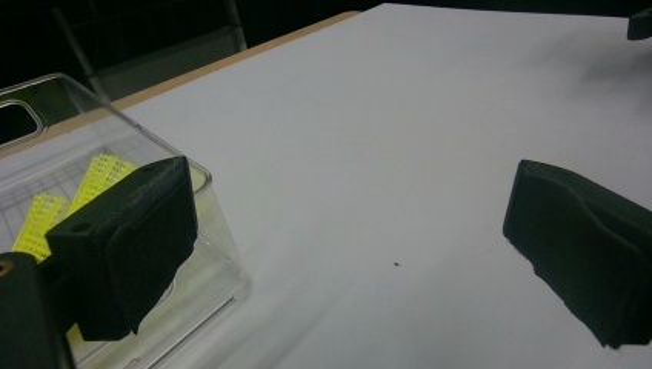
Question: In the actual world, the spot at (406, 60) is how far from the spot at (631, 56)?
a. 10 in
b. 5 in
Answer: a

Question: which is nearer, the spot at (25, 53) or the spot at (631, 56)
a. the spot at (631, 56)
b. the spot at (25, 53)
Answer: a

Question: Give me the range from the camera to the spot at (509, 62).
a. 8 in
b. 16 in
Answer: b

Question: does the spot at (232, 354) exceed 3 in in distance from the camera
a. No
b. Yes
Answer: b

